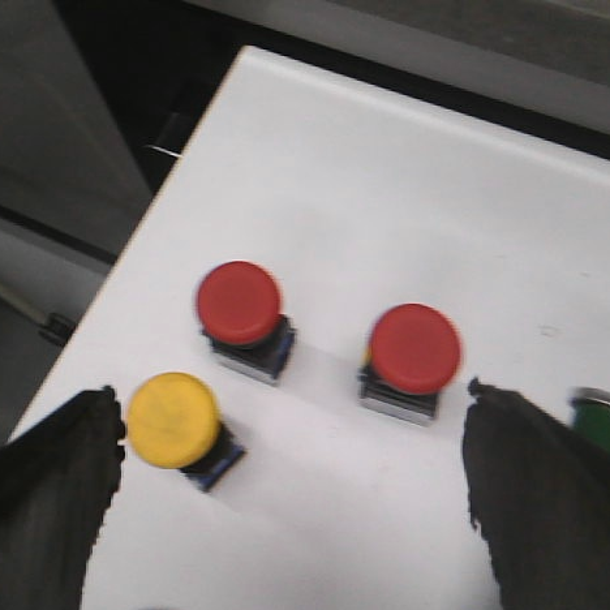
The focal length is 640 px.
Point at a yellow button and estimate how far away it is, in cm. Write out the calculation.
Position in the image: (174, 417)
Opposite edges: (174, 373), (174, 468)
Size in the image = 468 - 373 = 95 px
Actual size: about 3.7 cm
Distance from the camera = focal length * actual size / size in the image = 640 * 3.7 / 95 = 24.9 cm
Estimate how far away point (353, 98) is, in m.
0.408
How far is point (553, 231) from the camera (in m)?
0.361
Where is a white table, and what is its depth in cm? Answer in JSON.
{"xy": [425, 197], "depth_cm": 37.5}
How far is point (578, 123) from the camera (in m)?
0.378
